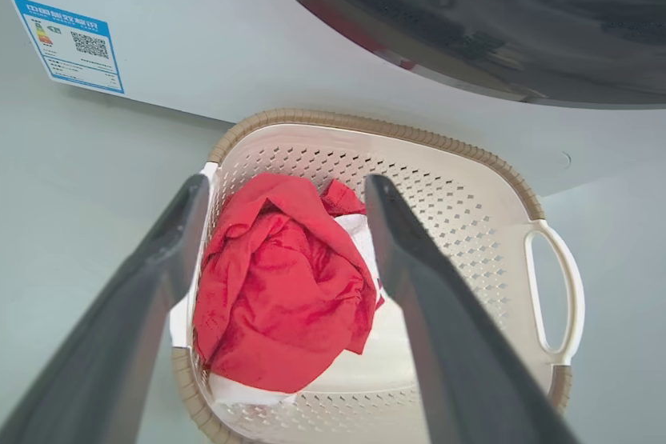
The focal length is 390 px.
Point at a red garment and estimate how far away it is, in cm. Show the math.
Pixel: (284, 284)
Edges: (286, 401), (292, 175)
Apparent size = √((292 - 286)² + (401 - 175)²) = 226 px
True size ≈ 17.2 cm
Depth = focal length × true size / apparent size = 390 × 17.2 / 226 = 29.7 cm
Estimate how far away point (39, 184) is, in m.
0.383
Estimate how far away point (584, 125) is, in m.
0.333
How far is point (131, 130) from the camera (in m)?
0.428
